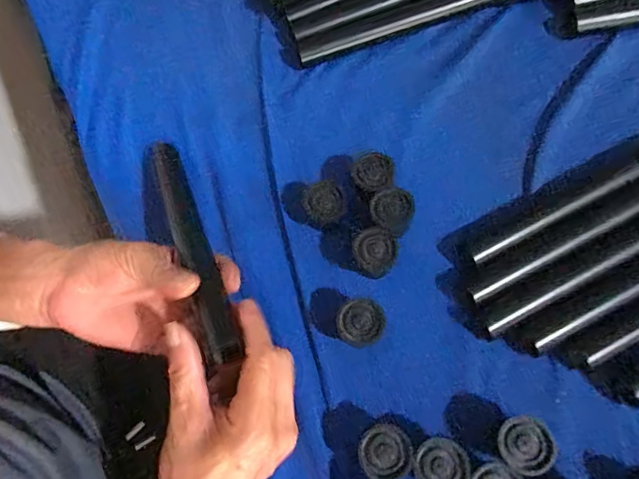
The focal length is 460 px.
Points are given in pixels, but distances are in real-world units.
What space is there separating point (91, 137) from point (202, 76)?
12.8 centimetres

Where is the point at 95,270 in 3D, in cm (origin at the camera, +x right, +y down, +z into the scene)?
(-15.7, 2.2, 31.9)

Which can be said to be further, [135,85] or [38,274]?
[135,85]

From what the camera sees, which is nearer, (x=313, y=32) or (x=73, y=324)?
(x=73, y=324)

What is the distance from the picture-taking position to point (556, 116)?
413 millimetres

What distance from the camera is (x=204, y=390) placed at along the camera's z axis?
0.280 meters

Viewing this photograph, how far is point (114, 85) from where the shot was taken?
1.579 feet

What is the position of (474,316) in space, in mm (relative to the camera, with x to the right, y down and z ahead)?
(116, 58, 351)

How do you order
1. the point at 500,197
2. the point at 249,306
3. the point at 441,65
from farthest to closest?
the point at 441,65 → the point at 500,197 → the point at 249,306

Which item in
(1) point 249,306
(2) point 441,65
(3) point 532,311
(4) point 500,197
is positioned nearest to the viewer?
(1) point 249,306

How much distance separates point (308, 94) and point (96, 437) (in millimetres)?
371

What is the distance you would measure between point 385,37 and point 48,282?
370 millimetres

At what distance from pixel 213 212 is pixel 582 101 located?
343 mm

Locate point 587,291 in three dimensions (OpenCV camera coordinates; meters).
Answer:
(0.198, 0.039, 0.346)

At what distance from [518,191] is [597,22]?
19.2cm

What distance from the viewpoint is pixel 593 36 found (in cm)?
43.4

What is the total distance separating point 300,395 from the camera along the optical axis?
361mm

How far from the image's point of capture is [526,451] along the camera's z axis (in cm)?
30.1

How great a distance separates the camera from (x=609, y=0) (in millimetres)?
443

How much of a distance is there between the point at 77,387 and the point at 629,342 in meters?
0.481

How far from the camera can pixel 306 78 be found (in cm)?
45.2

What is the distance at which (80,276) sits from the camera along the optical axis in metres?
0.320

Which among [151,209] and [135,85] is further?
[135,85]
